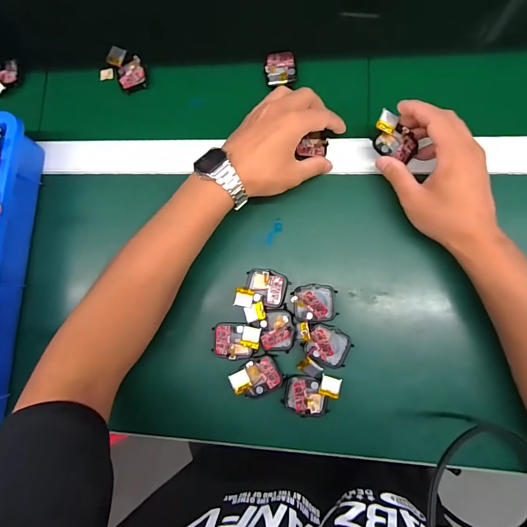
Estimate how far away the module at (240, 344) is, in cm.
37.0
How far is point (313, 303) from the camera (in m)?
0.356
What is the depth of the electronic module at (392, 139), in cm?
35.1
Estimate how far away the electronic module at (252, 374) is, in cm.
35.9
